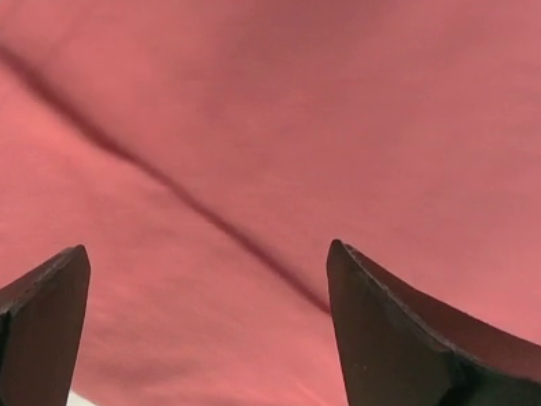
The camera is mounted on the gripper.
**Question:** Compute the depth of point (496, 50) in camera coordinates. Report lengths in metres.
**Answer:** 0.233

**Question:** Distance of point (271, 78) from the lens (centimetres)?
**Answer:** 22.2

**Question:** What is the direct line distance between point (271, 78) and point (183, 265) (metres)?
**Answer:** 0.095

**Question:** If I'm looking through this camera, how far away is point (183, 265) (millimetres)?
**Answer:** 251

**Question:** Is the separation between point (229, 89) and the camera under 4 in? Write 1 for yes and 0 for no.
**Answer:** 0

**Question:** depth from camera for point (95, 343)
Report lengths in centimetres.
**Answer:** 26.2

